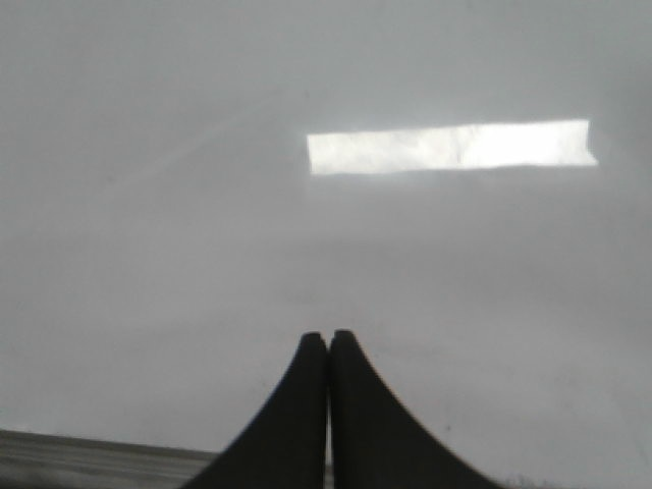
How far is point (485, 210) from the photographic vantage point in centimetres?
21.9

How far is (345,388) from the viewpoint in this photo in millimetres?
87

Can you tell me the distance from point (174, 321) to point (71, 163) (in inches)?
3.87

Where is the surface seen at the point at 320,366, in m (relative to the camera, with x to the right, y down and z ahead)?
(-0.002, 0.025, 0.095)

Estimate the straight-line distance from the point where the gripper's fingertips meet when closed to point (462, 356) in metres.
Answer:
0.101

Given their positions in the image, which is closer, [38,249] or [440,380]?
[440,380]

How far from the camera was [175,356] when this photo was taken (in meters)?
0.214

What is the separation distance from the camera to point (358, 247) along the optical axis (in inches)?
8.66

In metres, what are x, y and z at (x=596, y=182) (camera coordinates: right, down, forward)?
(0.115, -0.022, 0.217)

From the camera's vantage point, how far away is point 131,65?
0.262 metres

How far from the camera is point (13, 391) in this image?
0.217 m

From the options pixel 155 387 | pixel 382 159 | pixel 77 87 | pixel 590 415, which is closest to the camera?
pixel 590 415

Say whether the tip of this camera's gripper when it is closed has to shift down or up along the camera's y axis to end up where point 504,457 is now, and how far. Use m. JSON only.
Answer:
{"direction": "down", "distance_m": 0.051}

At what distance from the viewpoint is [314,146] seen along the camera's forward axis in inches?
9.36

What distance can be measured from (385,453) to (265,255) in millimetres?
160

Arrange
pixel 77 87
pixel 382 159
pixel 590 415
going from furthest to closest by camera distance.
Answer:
pixel 77 87
pixel 382 159
pixel 590 415

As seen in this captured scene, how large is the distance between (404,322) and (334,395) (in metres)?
0.123

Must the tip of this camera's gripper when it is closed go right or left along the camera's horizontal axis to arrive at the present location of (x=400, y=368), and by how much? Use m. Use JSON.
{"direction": "right", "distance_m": 0.028}

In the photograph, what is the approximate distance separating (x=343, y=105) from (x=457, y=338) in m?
0.121

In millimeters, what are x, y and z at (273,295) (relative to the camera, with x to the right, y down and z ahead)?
(-25, 27, 217)

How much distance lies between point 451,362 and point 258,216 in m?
0.105

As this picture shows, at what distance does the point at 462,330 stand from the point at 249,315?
0.295 feet

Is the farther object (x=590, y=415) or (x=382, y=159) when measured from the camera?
(x=382, y=159)

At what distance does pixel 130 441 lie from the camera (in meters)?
0.203

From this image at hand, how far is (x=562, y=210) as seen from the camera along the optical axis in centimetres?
21.5

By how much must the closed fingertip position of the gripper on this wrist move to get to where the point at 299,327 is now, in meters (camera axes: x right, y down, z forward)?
(-0.014, 0.008, 0.095)

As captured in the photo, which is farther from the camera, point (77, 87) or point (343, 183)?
point (77, 87)
